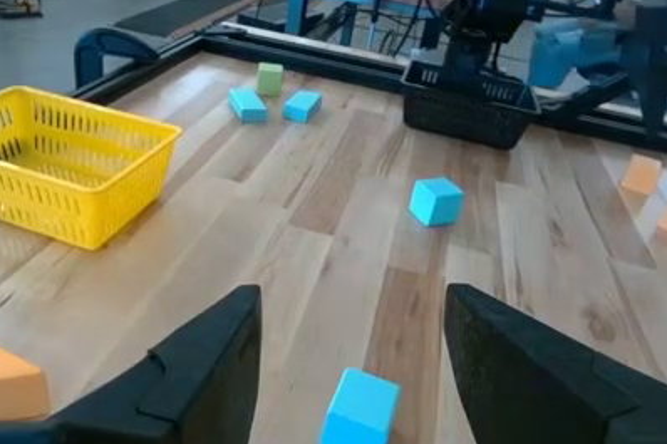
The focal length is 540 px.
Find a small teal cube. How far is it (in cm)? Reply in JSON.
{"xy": [362, 407], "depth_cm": 25.5}
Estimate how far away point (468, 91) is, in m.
0.680
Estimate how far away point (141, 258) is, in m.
0.373
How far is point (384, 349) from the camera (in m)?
0.332
